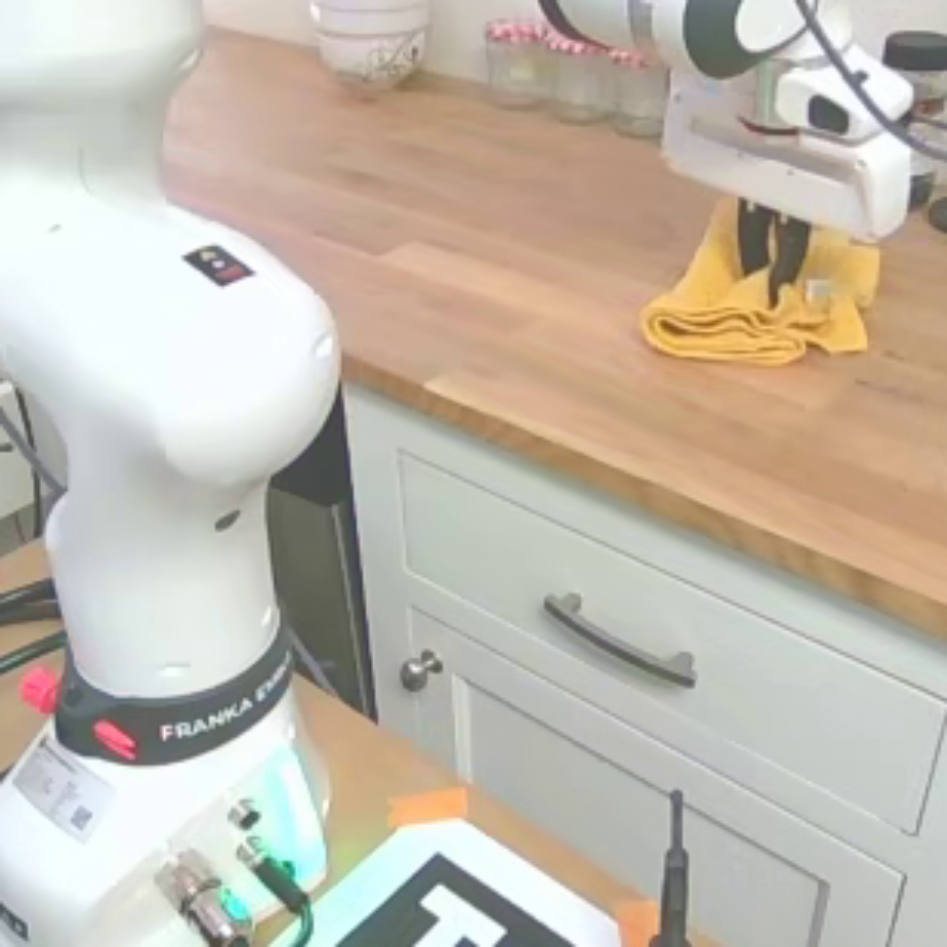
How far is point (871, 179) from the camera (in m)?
0.802
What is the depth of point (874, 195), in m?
0.807
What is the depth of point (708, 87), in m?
0.883
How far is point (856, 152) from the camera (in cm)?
79.7
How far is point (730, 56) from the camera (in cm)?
72.1
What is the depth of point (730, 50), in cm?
71.8
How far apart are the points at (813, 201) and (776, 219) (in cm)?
4.6
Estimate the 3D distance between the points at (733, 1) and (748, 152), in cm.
18.6
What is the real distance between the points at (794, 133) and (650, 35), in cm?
15.4
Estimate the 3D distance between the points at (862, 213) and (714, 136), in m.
0.133
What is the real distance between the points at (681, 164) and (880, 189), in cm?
17.7
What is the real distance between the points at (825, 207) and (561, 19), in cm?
22.6
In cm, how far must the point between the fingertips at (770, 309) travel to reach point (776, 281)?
3.8
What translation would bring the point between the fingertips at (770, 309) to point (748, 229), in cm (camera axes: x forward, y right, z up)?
-3.9, -2.5, 5.7
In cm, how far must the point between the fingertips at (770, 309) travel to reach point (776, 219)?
8.8
